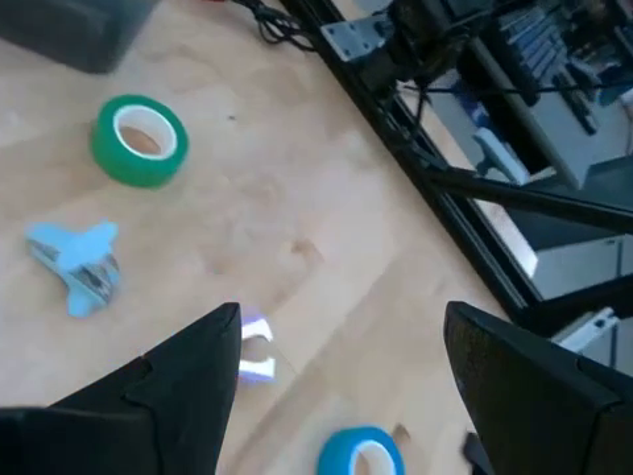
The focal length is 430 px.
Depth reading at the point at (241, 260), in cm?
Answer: 32.3 cm
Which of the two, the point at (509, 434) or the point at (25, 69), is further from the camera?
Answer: the point at (25, 69)
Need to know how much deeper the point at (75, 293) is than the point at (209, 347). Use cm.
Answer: 15.7 cm
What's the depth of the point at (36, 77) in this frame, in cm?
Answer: 27.9 cm
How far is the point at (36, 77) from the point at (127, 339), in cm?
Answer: 18.7 cm
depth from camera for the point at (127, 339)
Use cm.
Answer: 24.8 cm
